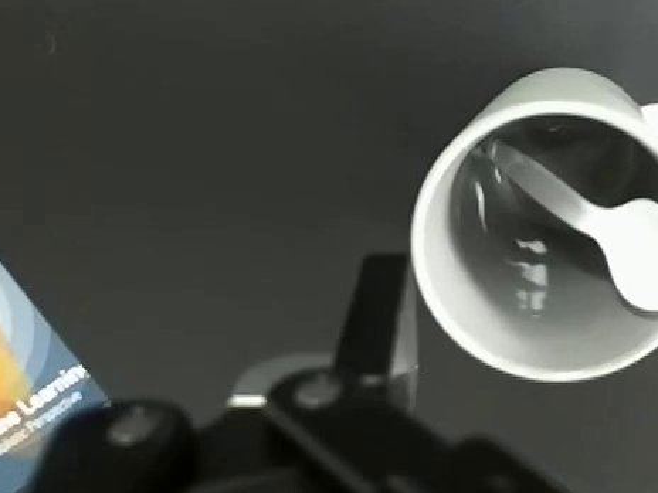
**I'd like the distance from the camera to the white spoon @ (650, 252).**
approx. 29.9 cm

**From where the camera stands, is point (565, 346) or point (567, 425) closer?**
point (565, 346)

**Has point (626, 441) got more than 20 cm of space between it and the camera? Return a boolean.**
true

**How long would a straight line from point (495, 182) to the white spoon @ (650, 252) be?**
approx. 11.7 cm

**please estimate depth for point (50, 255)**
approx. 47.7 cm

**What depth would a depth sensor at the camera report for point (495, 182)?**
approx. 40.8 cm

**What's the distance to point (322, 352) from the camera position?**
approx. 46.0 cm

**Determine the distance from point (322, 352) to point (321, 95).**
approx. 11.2 cm

